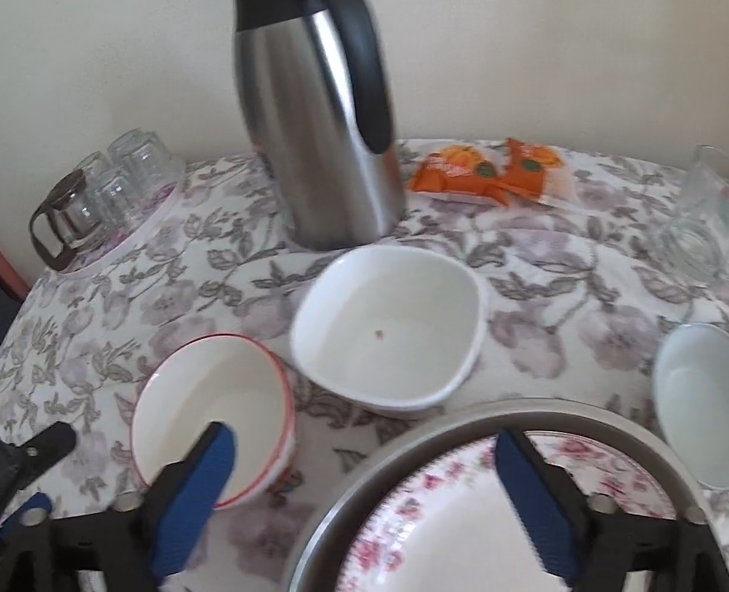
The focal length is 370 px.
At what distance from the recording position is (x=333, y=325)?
256 mm

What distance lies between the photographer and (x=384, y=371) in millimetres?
258

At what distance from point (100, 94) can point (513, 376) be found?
2.408 ft

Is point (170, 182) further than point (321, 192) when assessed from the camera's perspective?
Yes

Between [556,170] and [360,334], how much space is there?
24.5 centimetres

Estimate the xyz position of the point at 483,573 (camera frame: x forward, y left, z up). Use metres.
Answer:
(0.149, -0.065, -0.146)

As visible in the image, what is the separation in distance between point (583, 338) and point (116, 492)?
1.293ft

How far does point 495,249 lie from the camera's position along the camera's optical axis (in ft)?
0.988

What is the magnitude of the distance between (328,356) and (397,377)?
0.163 ft

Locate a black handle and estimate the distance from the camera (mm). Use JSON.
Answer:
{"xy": [363, 64], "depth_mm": 182}

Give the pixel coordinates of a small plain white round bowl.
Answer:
[710,405]

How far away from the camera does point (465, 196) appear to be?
34.2 cm

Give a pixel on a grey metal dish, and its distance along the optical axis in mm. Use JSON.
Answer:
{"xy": [474, 417], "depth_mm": 176}

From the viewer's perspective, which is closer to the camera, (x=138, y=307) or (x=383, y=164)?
(x=383, y=164)

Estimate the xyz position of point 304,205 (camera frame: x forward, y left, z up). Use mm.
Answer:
(311, 52, 78)

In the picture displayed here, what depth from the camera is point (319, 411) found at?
24.8 cm

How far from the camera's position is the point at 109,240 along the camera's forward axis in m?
0.424

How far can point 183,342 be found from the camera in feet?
0.951

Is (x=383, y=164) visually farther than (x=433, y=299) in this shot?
Yes

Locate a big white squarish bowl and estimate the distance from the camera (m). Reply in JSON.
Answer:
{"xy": [387, 324], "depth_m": 0.282}

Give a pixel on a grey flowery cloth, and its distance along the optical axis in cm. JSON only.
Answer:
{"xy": [210, 272], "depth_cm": 35.9}

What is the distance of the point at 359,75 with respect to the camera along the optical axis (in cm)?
18.7
